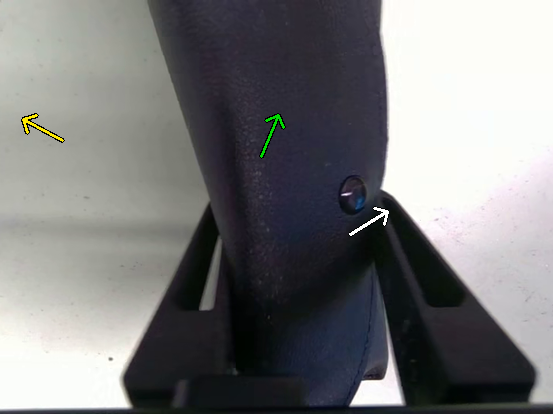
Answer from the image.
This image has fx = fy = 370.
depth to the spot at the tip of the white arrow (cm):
12.3
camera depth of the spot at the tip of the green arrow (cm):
9.8
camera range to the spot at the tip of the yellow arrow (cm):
12.0
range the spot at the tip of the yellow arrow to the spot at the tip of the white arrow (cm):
12.4
